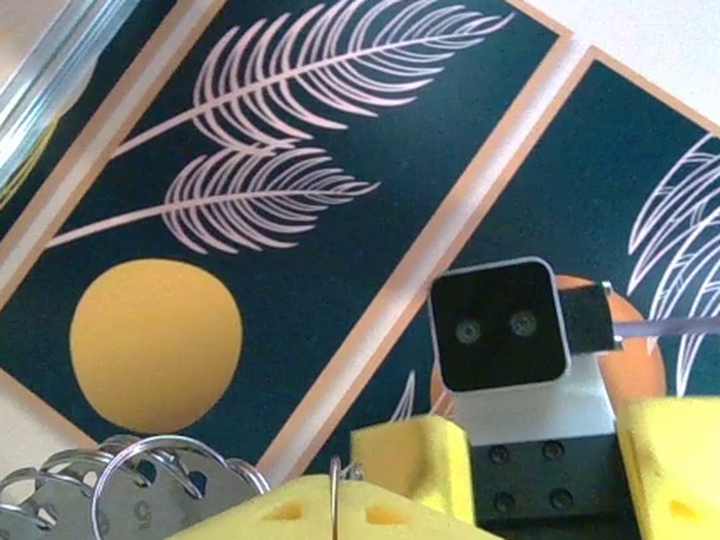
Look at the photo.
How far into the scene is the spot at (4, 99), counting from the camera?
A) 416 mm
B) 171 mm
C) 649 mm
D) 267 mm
C
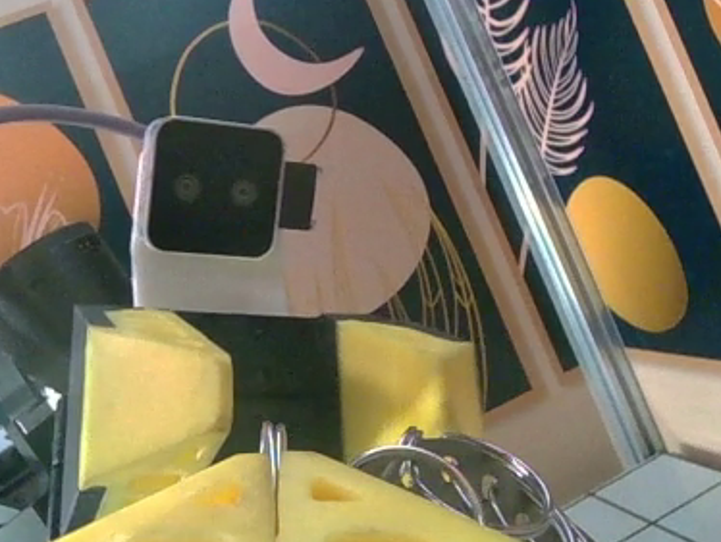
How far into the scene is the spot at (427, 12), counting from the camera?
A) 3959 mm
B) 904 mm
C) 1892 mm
B
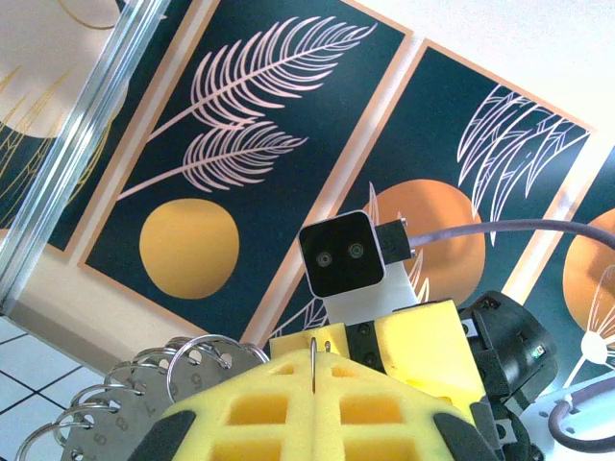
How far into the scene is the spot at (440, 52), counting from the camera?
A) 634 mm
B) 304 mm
A
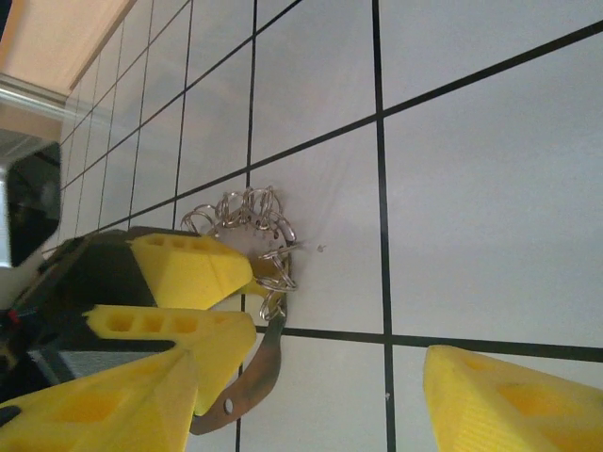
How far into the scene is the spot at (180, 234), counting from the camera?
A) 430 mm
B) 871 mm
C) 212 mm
C
